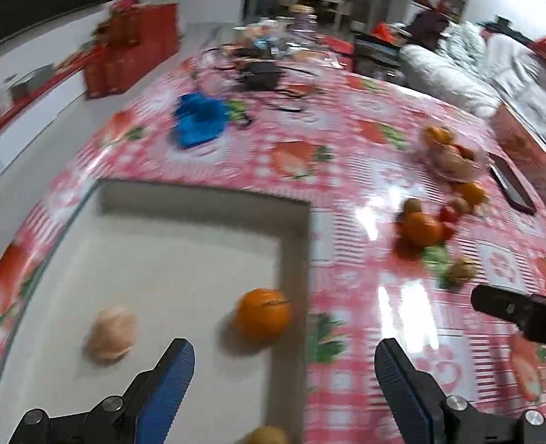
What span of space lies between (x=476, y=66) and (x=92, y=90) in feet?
9.932

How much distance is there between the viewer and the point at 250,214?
26.6 centimetres

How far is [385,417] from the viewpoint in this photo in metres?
0.162

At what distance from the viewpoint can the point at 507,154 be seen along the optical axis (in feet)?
1.703

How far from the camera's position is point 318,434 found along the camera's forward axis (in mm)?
154

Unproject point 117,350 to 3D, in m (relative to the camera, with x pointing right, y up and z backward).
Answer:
(-0.105, -0.082, -0.166)

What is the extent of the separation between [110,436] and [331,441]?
152 millimetres

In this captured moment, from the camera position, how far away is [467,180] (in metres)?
0.365

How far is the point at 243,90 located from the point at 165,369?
1.690 ft

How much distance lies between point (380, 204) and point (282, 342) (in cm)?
19.8

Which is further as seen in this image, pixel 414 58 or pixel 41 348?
pixel 414 58

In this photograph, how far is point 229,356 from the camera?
7.33 inches

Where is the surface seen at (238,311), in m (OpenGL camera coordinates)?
(-0.023, -0.059, -0.190)

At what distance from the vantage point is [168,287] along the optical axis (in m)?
0.220

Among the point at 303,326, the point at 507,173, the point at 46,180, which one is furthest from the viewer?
the point at 46,180

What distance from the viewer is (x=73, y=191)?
270 mm

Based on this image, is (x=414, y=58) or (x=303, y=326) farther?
(x=414, y=58)

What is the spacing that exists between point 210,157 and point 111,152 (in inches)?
5.06

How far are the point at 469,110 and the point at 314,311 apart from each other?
5.279 feet

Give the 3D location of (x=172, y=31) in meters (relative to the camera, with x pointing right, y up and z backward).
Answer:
(-0.972, 1.891, -2.373)

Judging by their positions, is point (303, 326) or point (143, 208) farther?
point (143, 208)

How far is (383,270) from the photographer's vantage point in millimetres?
254

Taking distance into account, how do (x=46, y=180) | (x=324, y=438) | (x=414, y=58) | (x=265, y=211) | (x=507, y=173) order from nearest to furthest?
1. (x=324, y=438)
2. (x=265, y=211)
3. (x=507, y=173)
4. (x=46, y=180)
5. (x=414, y=58)
